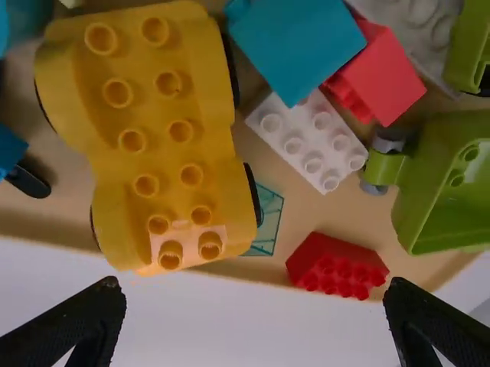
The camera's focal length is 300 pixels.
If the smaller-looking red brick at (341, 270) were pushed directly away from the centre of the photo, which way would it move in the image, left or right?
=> right
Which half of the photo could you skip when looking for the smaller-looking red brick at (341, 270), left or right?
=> left
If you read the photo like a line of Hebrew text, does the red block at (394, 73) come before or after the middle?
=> before
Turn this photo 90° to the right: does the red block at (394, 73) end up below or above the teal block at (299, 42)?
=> below
